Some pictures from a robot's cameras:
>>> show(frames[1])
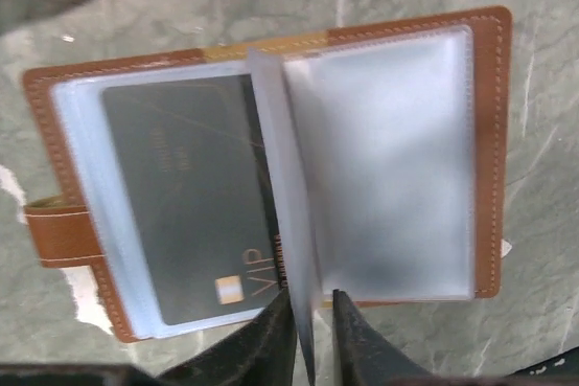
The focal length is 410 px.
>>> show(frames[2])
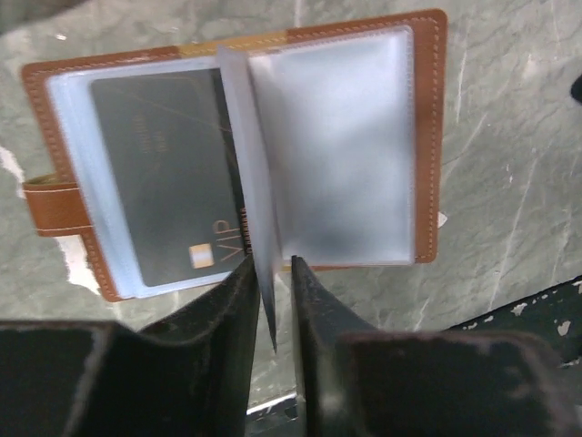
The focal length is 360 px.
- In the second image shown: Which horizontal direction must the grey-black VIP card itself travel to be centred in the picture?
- right
